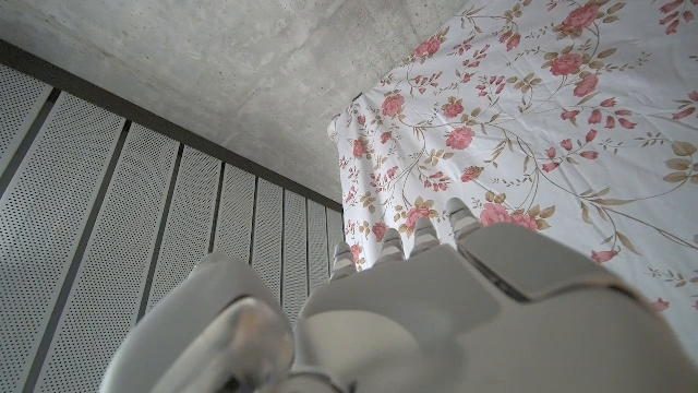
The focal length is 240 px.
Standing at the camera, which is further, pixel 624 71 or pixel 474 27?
pixel 474 27

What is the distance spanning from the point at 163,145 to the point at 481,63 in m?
1.28

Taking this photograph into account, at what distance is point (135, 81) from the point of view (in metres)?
0.98

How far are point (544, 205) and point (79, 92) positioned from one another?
154.3cm

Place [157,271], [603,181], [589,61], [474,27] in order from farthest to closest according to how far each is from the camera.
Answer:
[157,271], [474,27], [589,61], [603,181]

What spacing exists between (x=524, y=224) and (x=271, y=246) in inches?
46.05

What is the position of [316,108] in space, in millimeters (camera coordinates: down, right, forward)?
(-409, -127, 1147)

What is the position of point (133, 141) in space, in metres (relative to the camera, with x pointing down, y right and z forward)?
(-0.239, -0.892, 1.030)

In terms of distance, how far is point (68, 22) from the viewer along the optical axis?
79.8 centimetres

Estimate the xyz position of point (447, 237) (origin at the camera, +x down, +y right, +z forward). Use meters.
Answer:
(0.069, 0.227, 0.528)

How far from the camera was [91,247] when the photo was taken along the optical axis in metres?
0.84

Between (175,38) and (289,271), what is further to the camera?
(289,271)

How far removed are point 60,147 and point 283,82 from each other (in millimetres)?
820

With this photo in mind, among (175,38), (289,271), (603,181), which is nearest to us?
(603,181)

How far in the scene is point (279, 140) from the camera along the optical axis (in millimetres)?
1295

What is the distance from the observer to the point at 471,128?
59.1 cm

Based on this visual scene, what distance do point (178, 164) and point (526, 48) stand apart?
133.2cm

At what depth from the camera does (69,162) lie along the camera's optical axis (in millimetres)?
869

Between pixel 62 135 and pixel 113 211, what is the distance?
0.973 ft

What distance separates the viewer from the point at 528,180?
476 millimetres

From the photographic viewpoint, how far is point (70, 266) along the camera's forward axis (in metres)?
0.79

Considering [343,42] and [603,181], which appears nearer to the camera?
[603,181]

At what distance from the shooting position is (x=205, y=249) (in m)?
1.10
